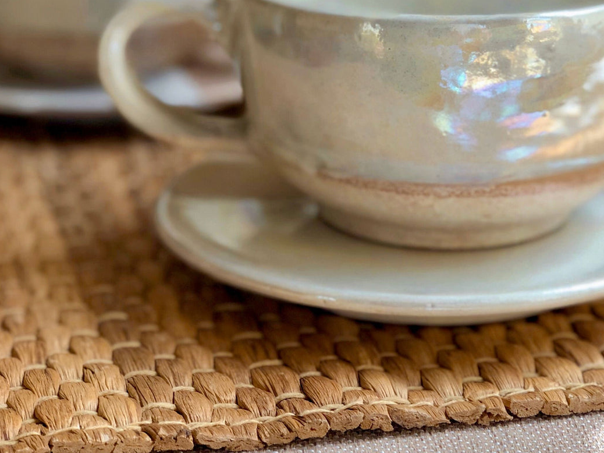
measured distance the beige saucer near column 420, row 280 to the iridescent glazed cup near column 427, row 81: 45 mm
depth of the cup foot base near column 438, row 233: 361 mm
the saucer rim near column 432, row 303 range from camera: 334 mm
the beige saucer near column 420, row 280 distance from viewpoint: 346 mm
